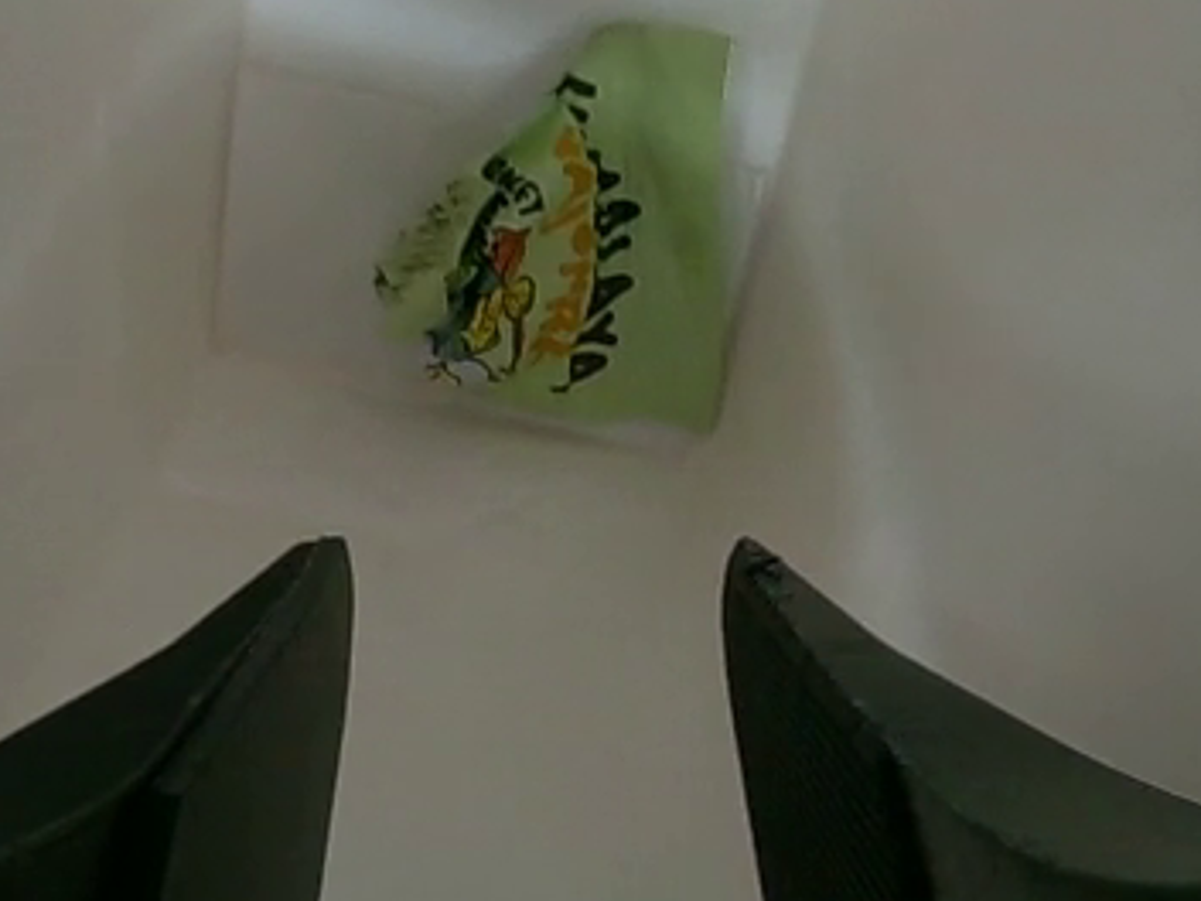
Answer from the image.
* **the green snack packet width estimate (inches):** 2.6
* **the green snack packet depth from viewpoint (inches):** 10.9
